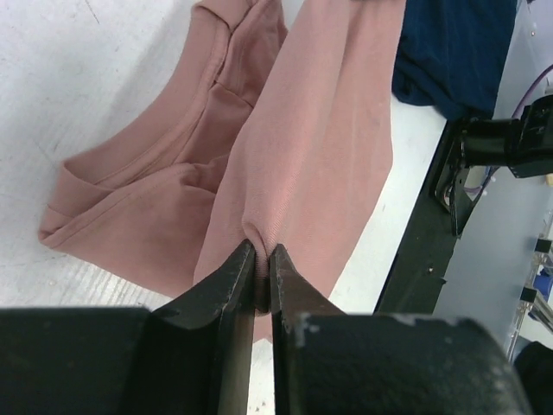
Prompt: I want to know how far the pink cloth at (302, 146) is from the camera. Roughly is fine.
Response: about 15 cm

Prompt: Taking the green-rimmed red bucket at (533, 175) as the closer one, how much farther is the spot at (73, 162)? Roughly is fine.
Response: no green-rimmed red bucket visible

Prompt: How far into the scene is the spot at (85, 15), counting from the camera? Roughly is fine.
Response: about 19 cm

